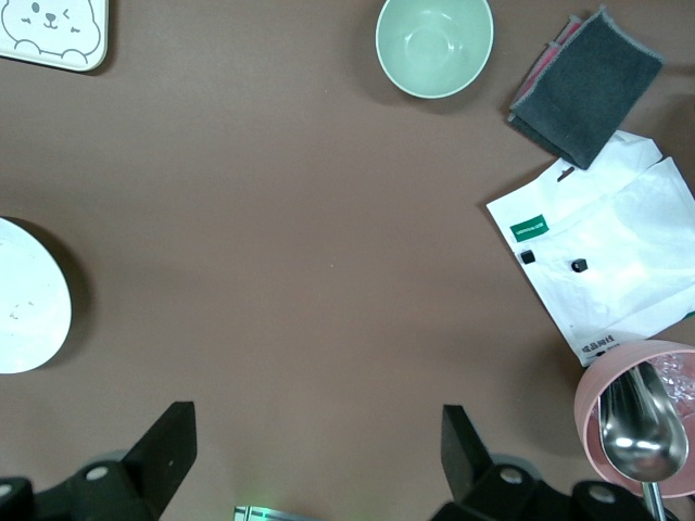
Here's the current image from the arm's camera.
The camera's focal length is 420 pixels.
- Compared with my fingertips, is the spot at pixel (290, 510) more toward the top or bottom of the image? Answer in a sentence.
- The spot at pixel (290, 510) is nearer the bottom of the image than the fingertips.
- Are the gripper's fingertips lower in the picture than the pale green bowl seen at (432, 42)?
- Yes.
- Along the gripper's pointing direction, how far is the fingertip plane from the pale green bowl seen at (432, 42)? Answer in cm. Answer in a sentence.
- The forward distance from the fingertips along the gripper's pointing direction to the pale green bowl seen at (432, 42) is 33.7 cm.
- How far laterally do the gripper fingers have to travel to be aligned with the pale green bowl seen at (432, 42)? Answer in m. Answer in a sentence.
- The lateral offset of the pale green bowl seen at (432, 42) from the gripper fingertips is 0.106 m to the right.
